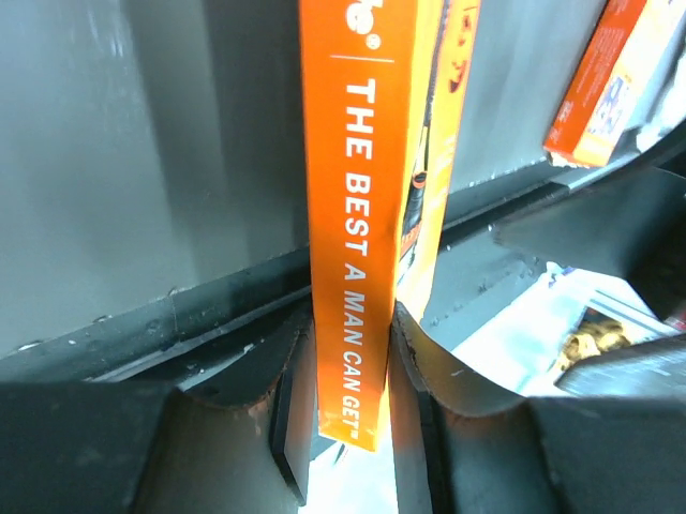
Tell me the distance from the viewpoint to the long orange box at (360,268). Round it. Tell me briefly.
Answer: Roughly 11 cm from the viewpoint.
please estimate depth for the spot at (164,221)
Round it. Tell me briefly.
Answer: 13 cm, roughly.
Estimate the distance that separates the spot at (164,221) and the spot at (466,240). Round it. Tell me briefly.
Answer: Somewhere around 21 cm.
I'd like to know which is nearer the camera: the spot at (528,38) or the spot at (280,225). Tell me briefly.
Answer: Going with the spot at (280,225).
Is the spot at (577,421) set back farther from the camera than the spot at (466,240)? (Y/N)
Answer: N
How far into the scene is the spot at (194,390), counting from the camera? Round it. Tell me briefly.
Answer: Roughly 7 cm from the viewpoint.
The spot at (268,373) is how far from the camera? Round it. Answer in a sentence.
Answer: Its depth is about 8 cm.
